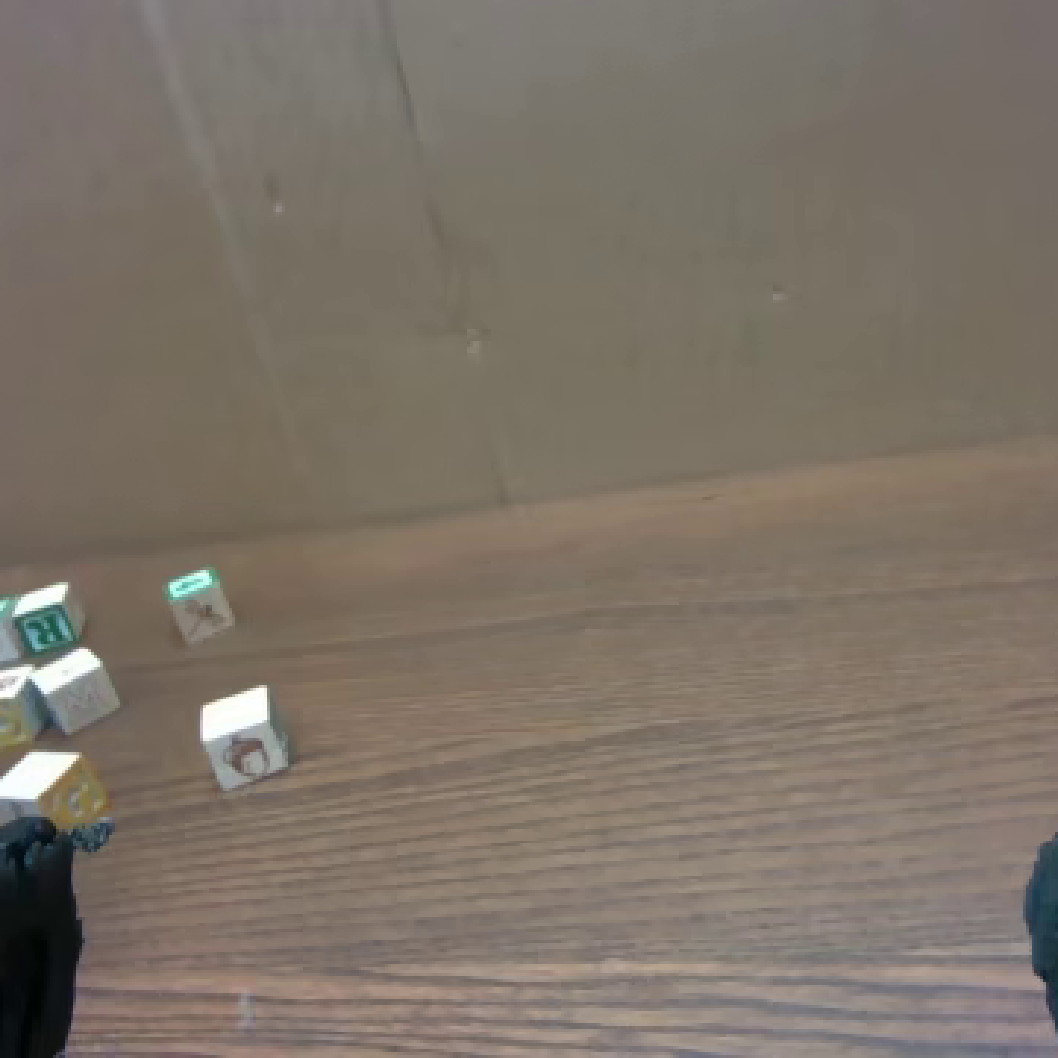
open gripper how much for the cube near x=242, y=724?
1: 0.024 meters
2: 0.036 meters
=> 2
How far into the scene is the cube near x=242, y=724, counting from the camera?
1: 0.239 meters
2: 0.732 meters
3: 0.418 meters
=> 3
